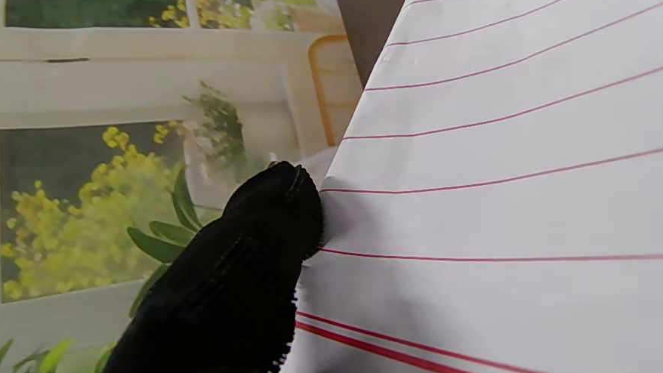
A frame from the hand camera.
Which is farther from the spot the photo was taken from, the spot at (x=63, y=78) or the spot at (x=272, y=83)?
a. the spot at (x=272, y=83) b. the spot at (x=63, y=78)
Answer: a.
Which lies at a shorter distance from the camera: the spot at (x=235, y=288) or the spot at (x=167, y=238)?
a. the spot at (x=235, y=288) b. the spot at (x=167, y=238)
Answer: a.
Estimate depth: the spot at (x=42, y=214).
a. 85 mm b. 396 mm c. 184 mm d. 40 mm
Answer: b.
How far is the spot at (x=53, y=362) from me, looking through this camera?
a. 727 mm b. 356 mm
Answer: b.
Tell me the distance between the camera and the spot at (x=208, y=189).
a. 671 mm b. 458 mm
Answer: b.
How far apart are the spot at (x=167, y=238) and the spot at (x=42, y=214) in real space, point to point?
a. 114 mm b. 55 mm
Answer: a.
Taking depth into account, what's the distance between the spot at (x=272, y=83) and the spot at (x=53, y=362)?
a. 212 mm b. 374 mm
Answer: b.
